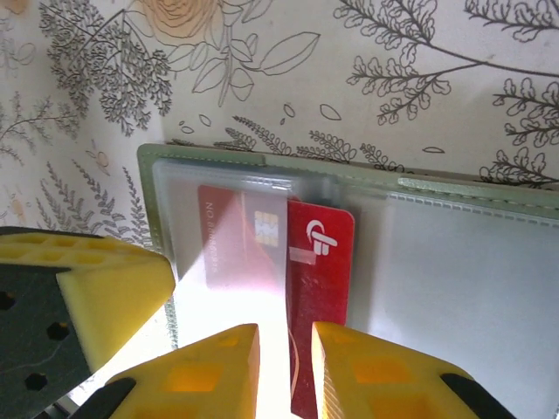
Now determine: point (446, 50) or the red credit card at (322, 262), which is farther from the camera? red credit card at (322, 262)
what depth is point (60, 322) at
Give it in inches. 4.1
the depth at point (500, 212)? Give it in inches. 3.1
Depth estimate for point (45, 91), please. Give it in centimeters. 17.0
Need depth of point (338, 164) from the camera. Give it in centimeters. 9.9
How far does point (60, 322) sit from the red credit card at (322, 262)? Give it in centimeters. 8.3
